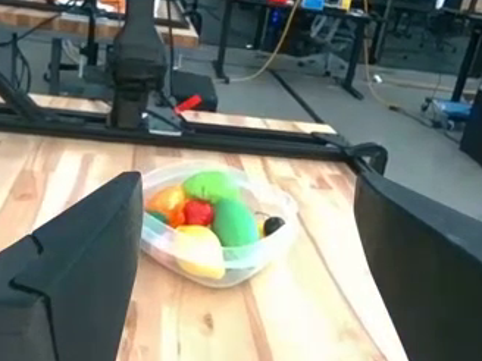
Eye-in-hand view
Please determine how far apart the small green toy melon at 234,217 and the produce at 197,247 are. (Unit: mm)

~56 mm

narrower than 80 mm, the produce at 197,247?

yes

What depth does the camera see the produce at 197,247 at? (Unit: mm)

I'd estimate 436 mm.

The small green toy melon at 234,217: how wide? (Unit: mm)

Best guess: 43 mm.

